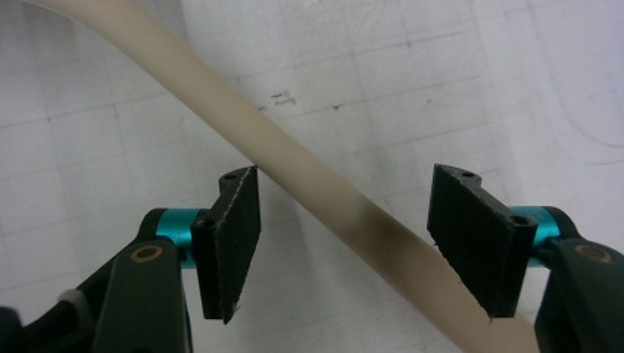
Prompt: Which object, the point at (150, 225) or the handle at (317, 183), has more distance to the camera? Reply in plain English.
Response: It would be the handle at (317, 183).

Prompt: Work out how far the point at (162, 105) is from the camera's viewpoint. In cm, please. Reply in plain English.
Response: 12.2cm from the camera.

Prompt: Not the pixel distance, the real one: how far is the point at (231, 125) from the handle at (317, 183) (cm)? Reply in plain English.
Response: Somewhere around 3.9cm.

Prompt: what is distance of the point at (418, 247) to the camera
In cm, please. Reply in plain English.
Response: 11.6cm from the camera.

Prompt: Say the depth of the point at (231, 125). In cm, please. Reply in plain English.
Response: I'd say 12.2cm.

